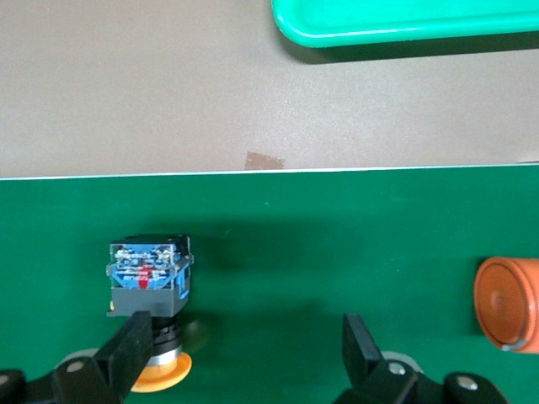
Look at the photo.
How big a vertical shift, in the end effector's frame, aims the gripper at the green tray near 312,23?
(A) down 182mm
(B) up 182mm
(B) up 182mm
offset fingertips→the orange cylinder near 506,288, gripper frame, all three axes
(A) left 125mm, up 19mm, back 6mm
(B) right 125mm, up 19mm, back 6mm
(B) right 125mm, up 19mm, back 6mm
Relative to the gripper, how far over to the left or right is the green tray near 312,23?
(A) right 41mm
(B) left 41mm
(A) right 41mm
what depth is the green tray near 312,23 at
(A) 236mm
(B) 1789mm
(C) 910mm
(D) 463mm
(A) 236mm
